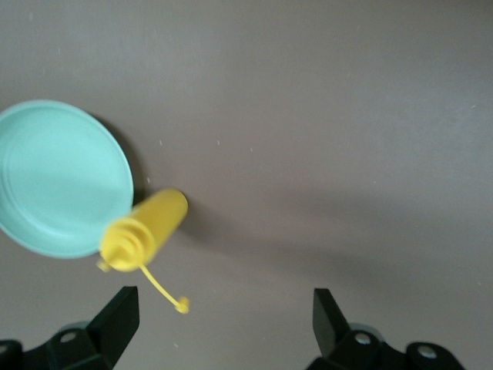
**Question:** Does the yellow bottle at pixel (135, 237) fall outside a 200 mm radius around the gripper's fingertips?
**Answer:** No.

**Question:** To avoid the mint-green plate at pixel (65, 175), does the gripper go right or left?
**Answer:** Right.

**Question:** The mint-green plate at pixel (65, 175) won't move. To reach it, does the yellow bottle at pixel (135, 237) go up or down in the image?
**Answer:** Up.

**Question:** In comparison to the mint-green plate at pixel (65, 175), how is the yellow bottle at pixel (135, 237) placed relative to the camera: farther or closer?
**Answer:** Closer.

